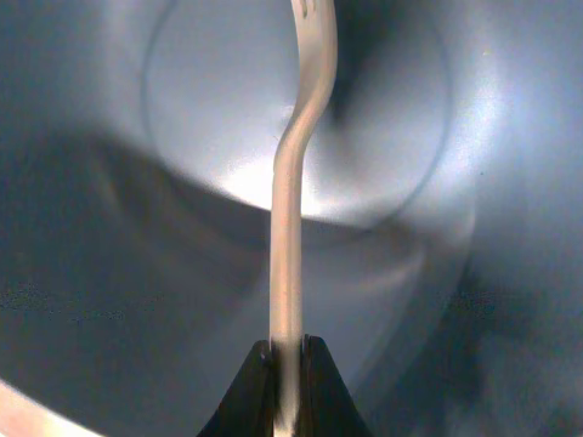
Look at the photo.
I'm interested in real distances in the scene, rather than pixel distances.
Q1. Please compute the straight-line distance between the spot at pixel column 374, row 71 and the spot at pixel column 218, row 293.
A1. 89 millimeters

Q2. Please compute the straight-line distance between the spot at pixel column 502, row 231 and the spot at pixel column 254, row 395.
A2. 82 millimeters

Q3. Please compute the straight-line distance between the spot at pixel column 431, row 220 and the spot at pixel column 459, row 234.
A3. 10 millimeters

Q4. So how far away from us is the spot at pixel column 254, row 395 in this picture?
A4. 66 millimeters

